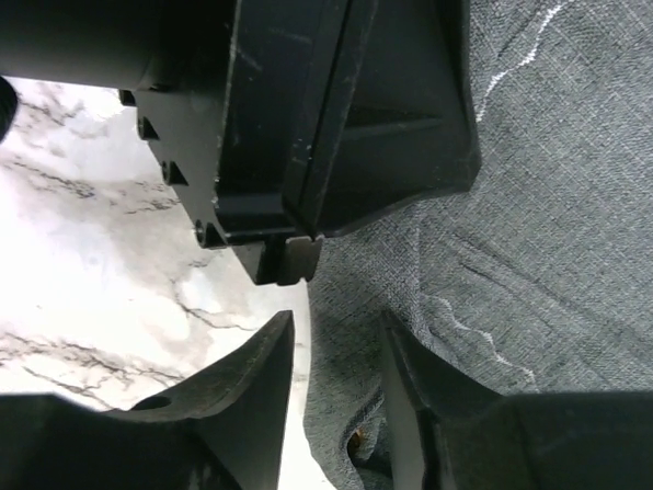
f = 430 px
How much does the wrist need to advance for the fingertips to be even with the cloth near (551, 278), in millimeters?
21 mm
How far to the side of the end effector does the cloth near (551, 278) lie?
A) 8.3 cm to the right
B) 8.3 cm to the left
A)
